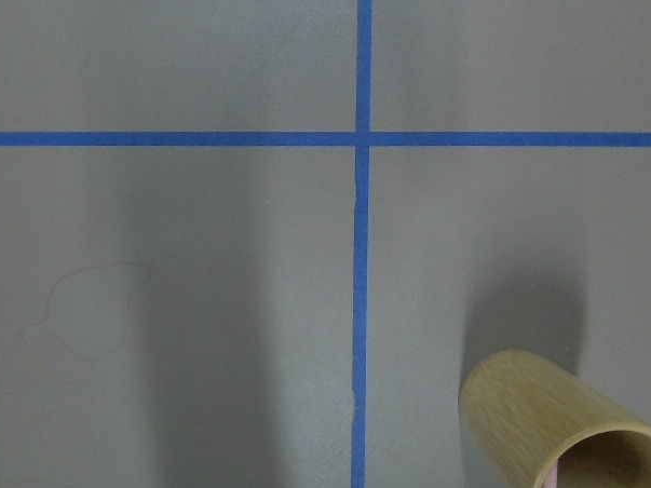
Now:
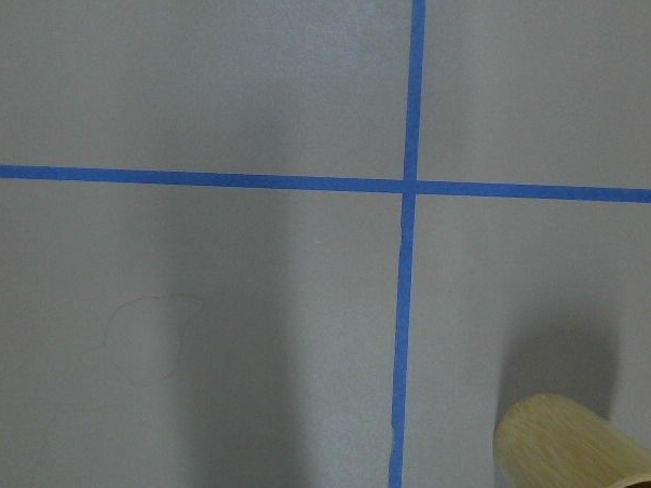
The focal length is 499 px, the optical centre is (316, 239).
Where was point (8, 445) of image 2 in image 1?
out of view
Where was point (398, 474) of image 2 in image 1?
[362, 440]
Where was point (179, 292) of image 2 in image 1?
[123, 260]
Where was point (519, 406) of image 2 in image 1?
[484, 364]
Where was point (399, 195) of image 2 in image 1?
[352, 149]
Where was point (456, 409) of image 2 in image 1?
[419, 370]
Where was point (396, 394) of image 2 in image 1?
[356, 358]
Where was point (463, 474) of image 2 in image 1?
[429, 437]
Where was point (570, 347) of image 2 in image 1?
[535, 301]
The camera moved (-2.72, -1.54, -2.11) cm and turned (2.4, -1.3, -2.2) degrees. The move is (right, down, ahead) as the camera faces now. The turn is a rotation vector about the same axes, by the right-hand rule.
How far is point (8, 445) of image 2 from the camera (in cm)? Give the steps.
Same point in image 1: out of view, so can't triangulate
Estimated depth ≈ 39.2 cm
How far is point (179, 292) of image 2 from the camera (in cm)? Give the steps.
Same point in image 1: (123, 260)
Lens distortion: small
Corrected for the turn = (123, 260) rotated by (-2.4, 1.3, 2.2) degrees = (134, 274)
Shift in x = 134 − 179 = -45 px
Pixels from centre = 134 − 316 = -182 px
Depth = (focal length × move right − pixels from centre × move ahead) ÷ shift = (499 × (-2.72) − (-182) × (-2.11)) ÷ (-45) = (-1357.28 − 384.02) ÷ (-45) = -1741.3 ÷ (-45) = 38.7 cm
